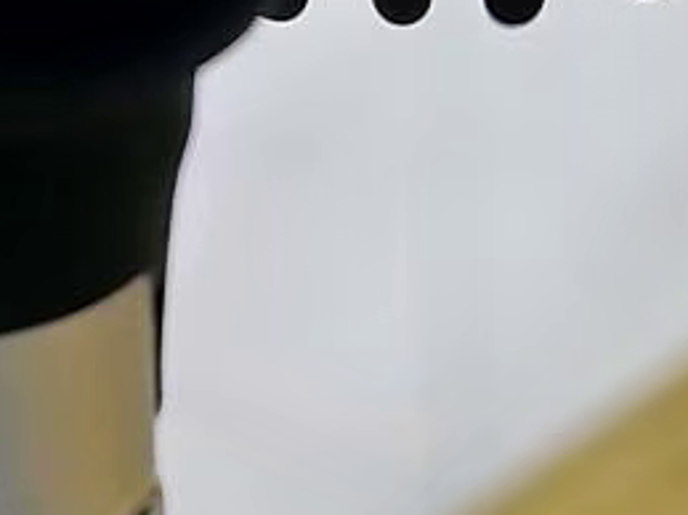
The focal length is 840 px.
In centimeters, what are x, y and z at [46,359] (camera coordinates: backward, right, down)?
(-6.3, -2.2, 0.8)

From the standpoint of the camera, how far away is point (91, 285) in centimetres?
6.3

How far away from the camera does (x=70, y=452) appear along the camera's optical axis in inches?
2.77

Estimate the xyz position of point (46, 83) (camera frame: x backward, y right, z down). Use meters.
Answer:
(-0.053, -0.019, -0.011)

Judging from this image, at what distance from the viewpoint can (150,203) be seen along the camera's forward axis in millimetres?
67

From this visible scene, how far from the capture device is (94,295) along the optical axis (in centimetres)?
6.4

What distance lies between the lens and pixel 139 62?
0.056m

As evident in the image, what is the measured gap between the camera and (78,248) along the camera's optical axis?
61mm

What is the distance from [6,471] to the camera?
6.8 centimetres

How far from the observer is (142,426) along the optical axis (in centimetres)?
7.7

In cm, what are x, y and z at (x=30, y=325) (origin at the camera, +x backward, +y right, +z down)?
(-6.0, -2.2, 0.5)

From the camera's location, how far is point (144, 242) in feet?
0.224
